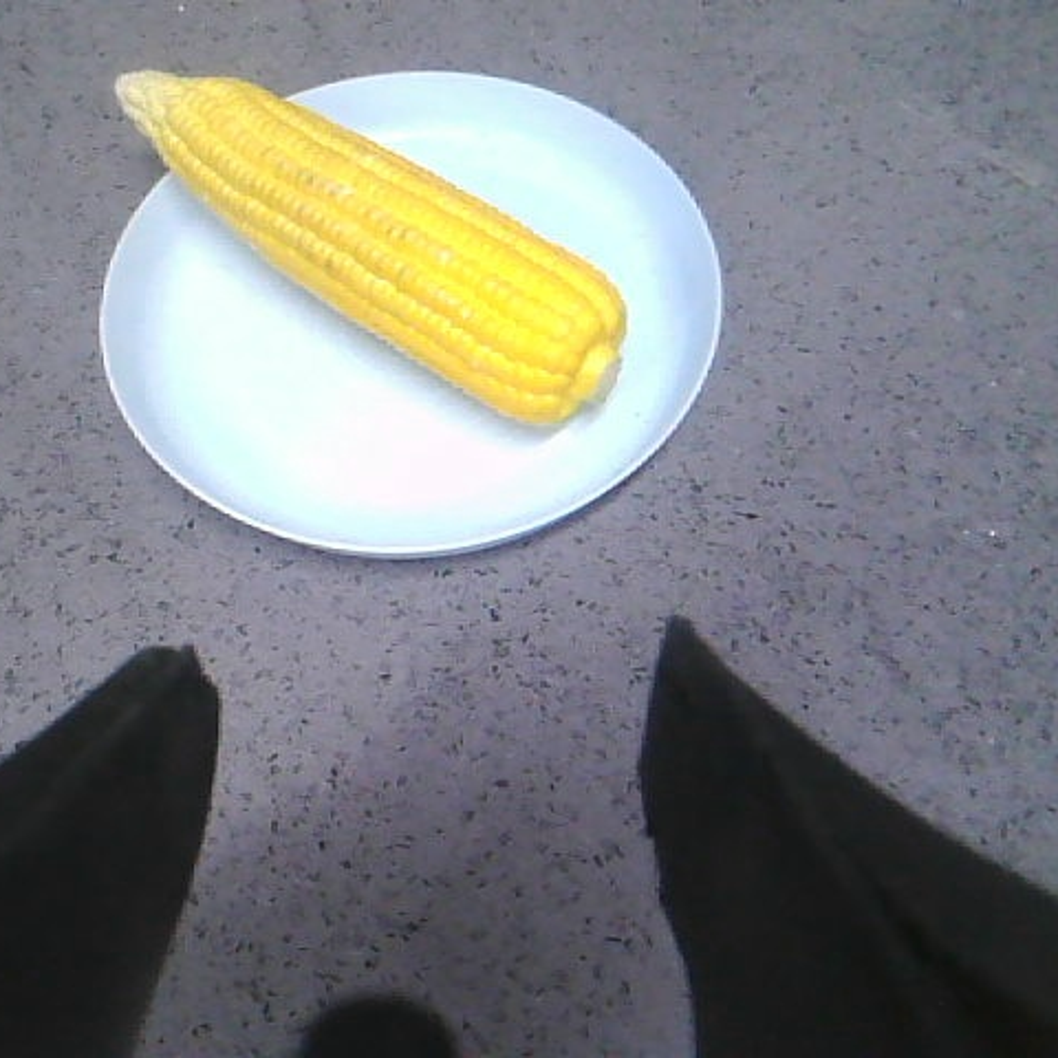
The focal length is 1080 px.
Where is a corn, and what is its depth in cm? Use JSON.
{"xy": [512, 318], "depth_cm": 27.9}
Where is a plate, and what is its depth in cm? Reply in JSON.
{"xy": [303, 428], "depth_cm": 31.7}
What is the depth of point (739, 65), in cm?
39.4
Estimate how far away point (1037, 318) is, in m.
0.327
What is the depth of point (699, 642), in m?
0.117
